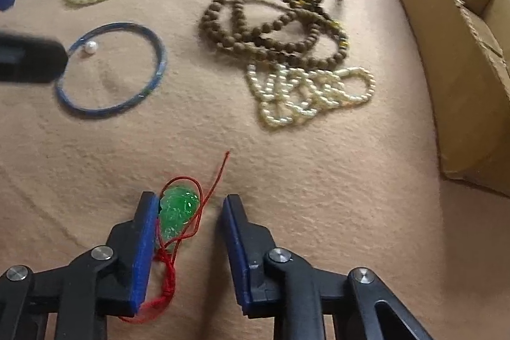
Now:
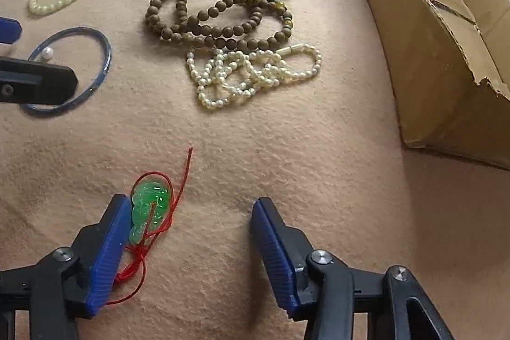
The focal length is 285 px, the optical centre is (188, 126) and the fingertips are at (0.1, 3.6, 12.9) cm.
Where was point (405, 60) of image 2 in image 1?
[450, 94]
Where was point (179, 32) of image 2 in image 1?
[241, 42]
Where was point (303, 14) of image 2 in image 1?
[355, 36]
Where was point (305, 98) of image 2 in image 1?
[360, 123]
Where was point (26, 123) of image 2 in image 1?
[66, 123]
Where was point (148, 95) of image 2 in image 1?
[208, 106]
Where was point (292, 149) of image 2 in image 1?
[349, 172]
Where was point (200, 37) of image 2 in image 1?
[262, 49]
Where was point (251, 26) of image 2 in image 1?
[311, 44]
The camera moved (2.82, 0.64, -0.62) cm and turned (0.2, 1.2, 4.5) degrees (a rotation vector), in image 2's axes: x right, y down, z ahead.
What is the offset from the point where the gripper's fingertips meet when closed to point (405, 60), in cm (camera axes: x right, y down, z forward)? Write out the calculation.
Same point in image 1: (450, 94)
Lens distortion: too large to triangulate
Depth by eye ≈ 12.1 cm
Right of the camera ≈ 12.1 cm
Down from the camera ≈ -3.7 cm
From the fingertips = (right, down, depth) - fingertips = (12.1, -3.7, 12.1) - (0.1, 3.6, 12.9) = (12.0, -7.3, -0.8) cm
If I closed now, would that point be between the fingertips? no
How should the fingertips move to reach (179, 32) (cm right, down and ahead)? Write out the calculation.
Same point in image 1: (241, 42)
Lens distortion: small
Corrected for the turn = (241, 42) rotated by (-0.2, -1.2, -4.5) degrees = (228, 40)
Disparity in x = 228 - 179 = 49 px
Pixels from centre = 228 - 188 = 40 px
Depth = (focal length × move right - pixels from centre × move ahead) / disparity = (285 × 2.82 - 40 × (-0.62)) / 49 = (803.7 - (-24.8)) / 49 = 828.5 / 49 = 16.9 cm
Right of the camera ≈ -0.6 cm
Down from the camera ≈ -5.8 cm
From the fingertips = (right, down, depth) - fingertips = (-0.6, -5.8, 16.9) - (0.1, 3.6, 12.9) = (-0.7, -9.4, 4.0) cm
If I closed now, would that point be between the fingertips? no
